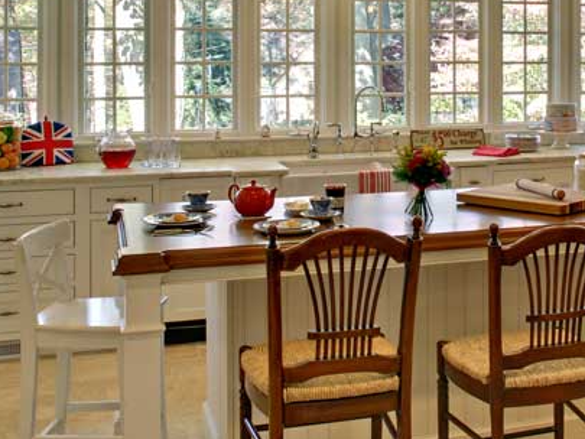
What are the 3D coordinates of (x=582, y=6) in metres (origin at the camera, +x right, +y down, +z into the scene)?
(2.01, -1.48, 6.98)

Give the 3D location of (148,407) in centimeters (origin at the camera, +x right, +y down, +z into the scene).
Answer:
(-43, 58, 331)

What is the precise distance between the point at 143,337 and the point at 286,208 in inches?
33.5

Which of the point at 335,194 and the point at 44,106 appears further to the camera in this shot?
the point at 44,106

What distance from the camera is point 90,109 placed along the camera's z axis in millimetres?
6411

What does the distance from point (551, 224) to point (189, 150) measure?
10.9 feet

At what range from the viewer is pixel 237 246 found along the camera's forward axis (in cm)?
328

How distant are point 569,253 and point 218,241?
111 cm

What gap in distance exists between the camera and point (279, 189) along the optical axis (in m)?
5.90

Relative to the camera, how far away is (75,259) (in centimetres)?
580

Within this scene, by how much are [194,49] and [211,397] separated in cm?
288

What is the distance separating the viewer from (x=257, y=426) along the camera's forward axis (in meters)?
3.45

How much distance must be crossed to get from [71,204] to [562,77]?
133 inches

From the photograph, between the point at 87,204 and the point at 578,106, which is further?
the point at 578,106

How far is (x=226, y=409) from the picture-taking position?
3888mm

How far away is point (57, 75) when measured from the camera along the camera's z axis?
249 inches

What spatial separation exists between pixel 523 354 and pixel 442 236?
0.52 meters

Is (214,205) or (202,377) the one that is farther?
(202,377)

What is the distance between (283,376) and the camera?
9.48 ft

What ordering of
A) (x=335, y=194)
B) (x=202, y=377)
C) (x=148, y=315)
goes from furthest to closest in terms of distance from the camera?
(x=202, y=377) → (x=335, y=194) → (x=148, y=315)

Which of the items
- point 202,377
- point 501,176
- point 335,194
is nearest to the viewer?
point 335,194

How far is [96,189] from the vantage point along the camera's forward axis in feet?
19.0

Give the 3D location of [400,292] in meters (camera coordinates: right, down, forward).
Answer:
(0.40, 0.27, 3.85)
